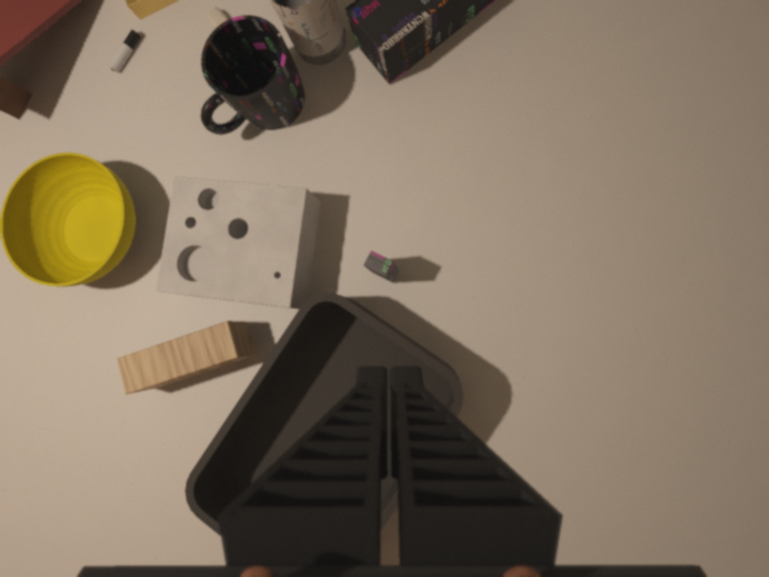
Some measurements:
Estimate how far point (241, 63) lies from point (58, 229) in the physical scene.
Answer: 9.7 in.
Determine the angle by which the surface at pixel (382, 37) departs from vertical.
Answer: 90 deg.
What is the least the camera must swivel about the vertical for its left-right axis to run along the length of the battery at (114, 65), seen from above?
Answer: 57 deg.
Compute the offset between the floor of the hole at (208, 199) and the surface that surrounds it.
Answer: 0.5 in.
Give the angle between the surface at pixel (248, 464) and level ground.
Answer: 0 deg.
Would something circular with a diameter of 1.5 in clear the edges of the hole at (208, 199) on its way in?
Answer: No.
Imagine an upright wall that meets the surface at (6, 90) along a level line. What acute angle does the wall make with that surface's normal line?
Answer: 90 deg.
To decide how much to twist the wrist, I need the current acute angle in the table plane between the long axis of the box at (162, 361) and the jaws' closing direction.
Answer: 18 deg.
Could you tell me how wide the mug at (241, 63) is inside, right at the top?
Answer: 2.6 in.
